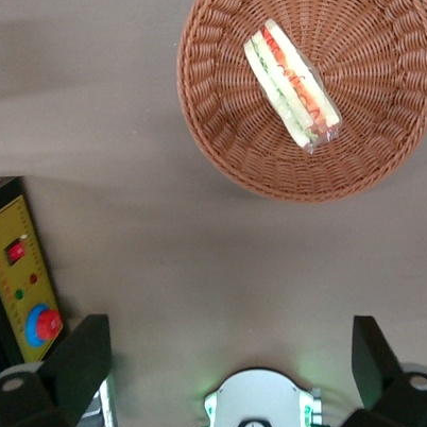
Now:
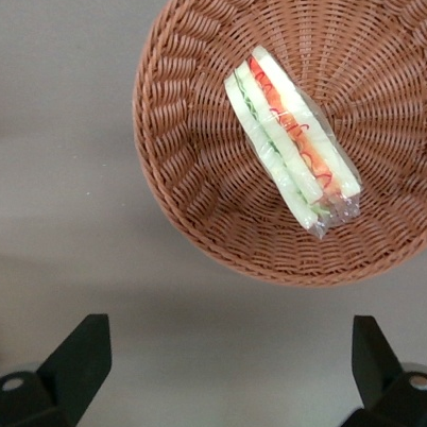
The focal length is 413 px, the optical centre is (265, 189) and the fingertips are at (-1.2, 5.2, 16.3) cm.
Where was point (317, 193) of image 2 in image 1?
[309, 122]
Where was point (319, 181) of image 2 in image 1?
[311, 114]
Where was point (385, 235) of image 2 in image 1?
[361, 165]
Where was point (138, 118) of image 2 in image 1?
[181, 71]
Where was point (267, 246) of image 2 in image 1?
[272, 173]
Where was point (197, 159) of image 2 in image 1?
[220, 105]
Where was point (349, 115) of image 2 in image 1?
[336, 73]
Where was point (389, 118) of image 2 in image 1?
[366, 76]
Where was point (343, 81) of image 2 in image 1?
[332, 46]
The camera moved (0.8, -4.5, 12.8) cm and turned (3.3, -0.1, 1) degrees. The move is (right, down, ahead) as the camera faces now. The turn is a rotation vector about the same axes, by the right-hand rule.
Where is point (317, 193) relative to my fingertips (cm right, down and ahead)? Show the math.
In image 1: (309, 122)
Lens distortion: small
Corrected for the turn = (309, 122) rotated by (-3.3, 0.1, -1) degrees = (308, 145)
Shift in y = 145 − 193 = -48 px
Pixels from centre = 145 − 189 = -44 px
Depth = (focal length × move down − pixels from centre × move ahead) / shift = (413 × (-4.5) − (-44) × 12.8) / (-48) = (-1858.5 − (-563.2)) / (-48) = -1295.3 / (-48) = 27.0 cm
Right of the camera = (x − centre x) × depth / focal length = (317 − 265) × 27.0 / 413 = 3.4 cm
Down from the camera = (y − centre y) × depth / focal length = (193 − 189) × 27.0 / 413 = 0.3 cm
Offset = (right, down, depth) − fingertips = (3.4, 0.3, 27.0) − (-1.2, 5.2, 16.3) = (4.6, -4.9, 10.7) cm
Between the fingers? no
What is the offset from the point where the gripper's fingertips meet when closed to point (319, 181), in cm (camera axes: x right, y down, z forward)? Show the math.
In image 1: (311, 114)
Lens distortion: small
Corrected for the turn = (311, 114) rotated by (-3.3, 0.1, -1) degrees = (310, 138)
Shift in y = 138 − 181 = -43 px
Pixels from centre = 138 − 189 = -51 px
Depth = (focal length × move down − pixels from centre × move ahead) / shift = (413 × (-4.5) − (-51) × 12.8) / (-43) = (-1858.5 − (-652.8)) / (-43) = -1205.7 / (-43) = 28.0 cm
Right of the camera = (x − centre x) × depth / focal length = (319 − 265) × 28.0 / 413 = 3.7 cm
Down from the camera = (y − centre y) × depth / focal length = (181 − 189) × 28.0 / 413 = -0.5 cm
Offset = (right, down, depth) − fingertips = (3.7, -0.5, 28.0) − (-1.2, 5.2, 16.3) = (4.9, -5.7, 11.7) cm
Between the fingers? no
